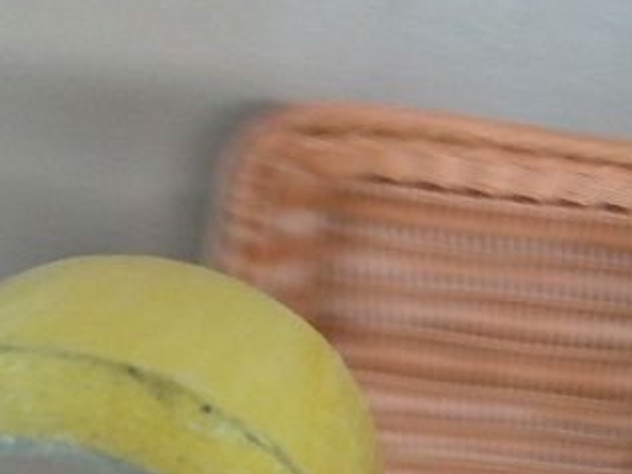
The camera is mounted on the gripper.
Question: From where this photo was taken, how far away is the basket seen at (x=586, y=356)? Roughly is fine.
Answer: about 0.34 meters

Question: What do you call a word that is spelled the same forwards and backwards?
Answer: It is called a palindrome.

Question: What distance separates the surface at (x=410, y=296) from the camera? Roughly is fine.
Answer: about 0.33 meters

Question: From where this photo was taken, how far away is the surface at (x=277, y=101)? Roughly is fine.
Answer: about 0.32 meters

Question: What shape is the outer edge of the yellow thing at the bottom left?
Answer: Its outer edge is curved and rounded.

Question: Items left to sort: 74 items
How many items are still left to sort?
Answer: There are 74 items left to sort.

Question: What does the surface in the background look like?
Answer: A plain grey surface

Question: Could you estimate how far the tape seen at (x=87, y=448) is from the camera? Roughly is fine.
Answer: about 0.11 meters

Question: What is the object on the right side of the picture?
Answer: It is a woven basket or tray.

